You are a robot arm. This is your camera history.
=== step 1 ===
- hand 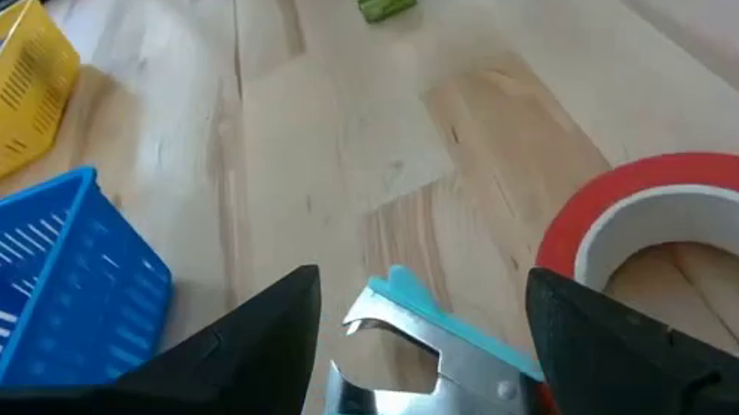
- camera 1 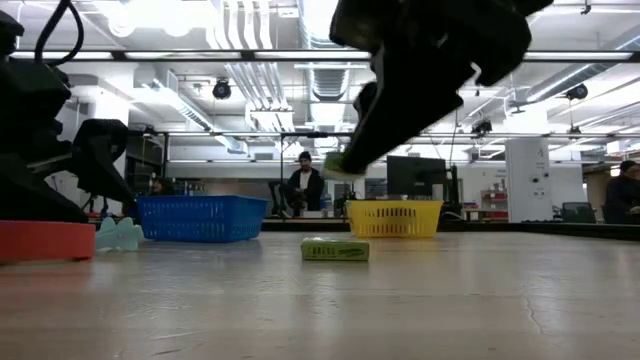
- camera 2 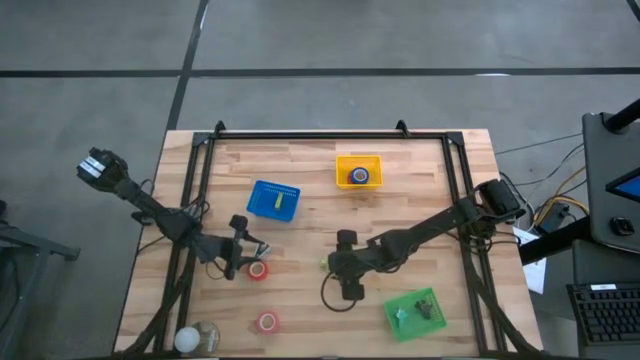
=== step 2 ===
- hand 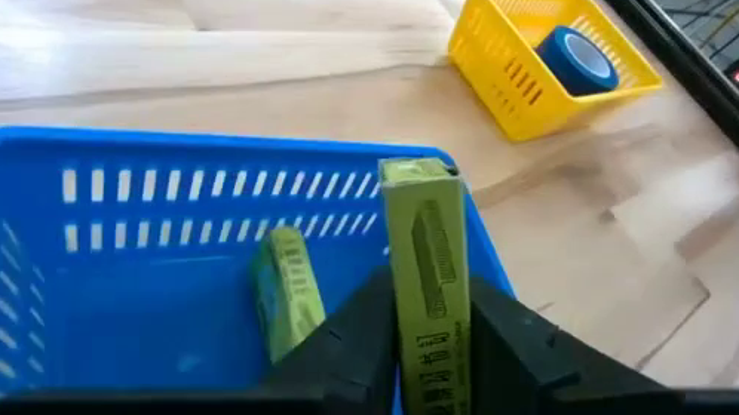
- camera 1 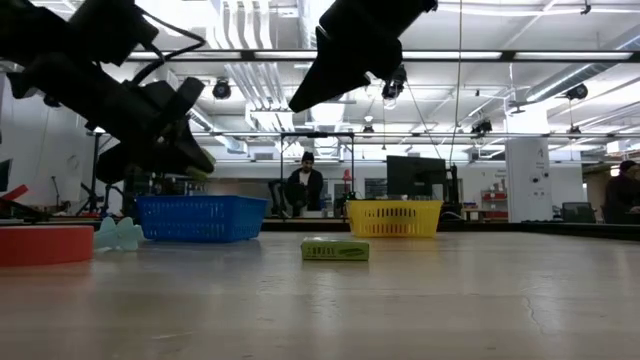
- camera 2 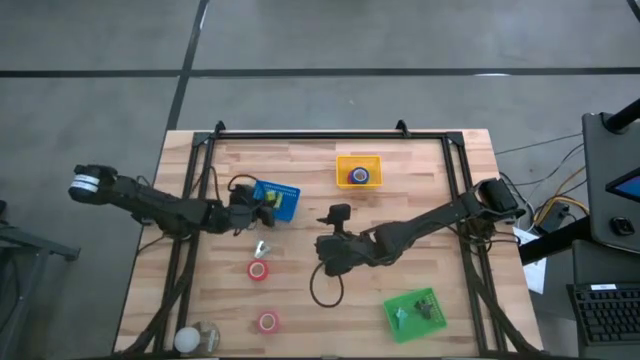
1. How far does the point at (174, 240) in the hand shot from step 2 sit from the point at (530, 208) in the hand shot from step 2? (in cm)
~25.0 cm.
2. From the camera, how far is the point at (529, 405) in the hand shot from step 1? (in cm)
~12.4 cm.
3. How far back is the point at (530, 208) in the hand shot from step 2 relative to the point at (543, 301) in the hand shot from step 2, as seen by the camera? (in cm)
~5.6 cm.
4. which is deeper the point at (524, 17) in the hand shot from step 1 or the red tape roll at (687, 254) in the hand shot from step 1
The point at (524, 17) in the hand shot from step 1.
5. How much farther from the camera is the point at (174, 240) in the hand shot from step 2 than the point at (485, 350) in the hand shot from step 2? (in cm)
~13.6 cm.
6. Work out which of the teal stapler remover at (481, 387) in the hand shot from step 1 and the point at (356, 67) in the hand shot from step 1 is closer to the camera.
The teal stapler remover at (481, 387) in the hand shot from step 1.
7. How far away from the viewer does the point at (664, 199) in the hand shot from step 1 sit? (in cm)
~12.4 cm.
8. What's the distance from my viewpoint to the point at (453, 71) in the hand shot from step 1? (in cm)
~22.2 cm.
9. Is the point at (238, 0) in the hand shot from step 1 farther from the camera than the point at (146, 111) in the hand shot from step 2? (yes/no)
Yes.
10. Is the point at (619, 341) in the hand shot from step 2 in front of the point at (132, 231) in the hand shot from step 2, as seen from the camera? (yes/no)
No.
